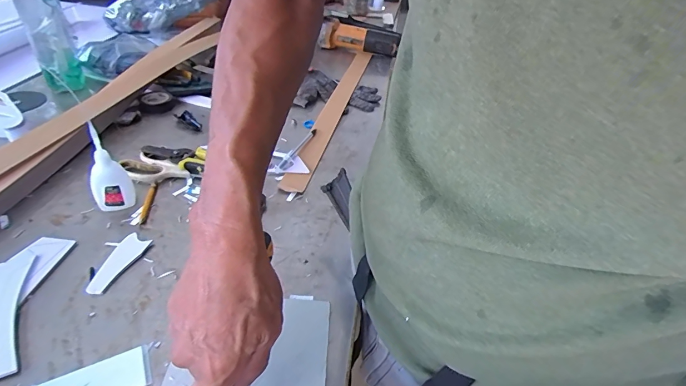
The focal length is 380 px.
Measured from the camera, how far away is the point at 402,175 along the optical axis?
244 millimetres

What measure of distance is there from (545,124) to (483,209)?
0.198ft

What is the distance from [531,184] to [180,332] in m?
0.236

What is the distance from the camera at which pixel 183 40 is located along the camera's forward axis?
876 millimetres

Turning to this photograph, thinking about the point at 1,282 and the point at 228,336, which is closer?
the point at 228,336

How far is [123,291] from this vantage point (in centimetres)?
39.6

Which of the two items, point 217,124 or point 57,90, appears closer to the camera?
point 217,124

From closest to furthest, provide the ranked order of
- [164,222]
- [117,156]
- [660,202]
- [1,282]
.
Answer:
1. [660,202]
2. [1,282]
3. [164,222]
4. [117,156]

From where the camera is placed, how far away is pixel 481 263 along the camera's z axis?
8.75 inches

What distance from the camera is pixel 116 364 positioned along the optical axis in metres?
0.333

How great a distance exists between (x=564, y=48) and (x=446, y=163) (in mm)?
94

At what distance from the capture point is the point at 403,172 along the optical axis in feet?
0.803

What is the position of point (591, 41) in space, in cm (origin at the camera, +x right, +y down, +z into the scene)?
(8.9, -5.4, 13.7)

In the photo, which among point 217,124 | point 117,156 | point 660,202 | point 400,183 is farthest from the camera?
point 117,156

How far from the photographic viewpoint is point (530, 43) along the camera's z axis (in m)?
0.158

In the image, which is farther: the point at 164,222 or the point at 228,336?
the point at 164,222

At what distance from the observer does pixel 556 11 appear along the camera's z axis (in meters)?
0.143

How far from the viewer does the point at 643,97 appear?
131 millimetres

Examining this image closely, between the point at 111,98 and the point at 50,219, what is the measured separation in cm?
25.5

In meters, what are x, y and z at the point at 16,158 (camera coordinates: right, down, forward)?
(-0.418, -0.044, 0.492)

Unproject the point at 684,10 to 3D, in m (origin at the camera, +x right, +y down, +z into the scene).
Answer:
(0.100, -0.053, 0.113)

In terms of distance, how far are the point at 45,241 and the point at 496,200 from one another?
48.2 cm

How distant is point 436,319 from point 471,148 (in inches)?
4.71
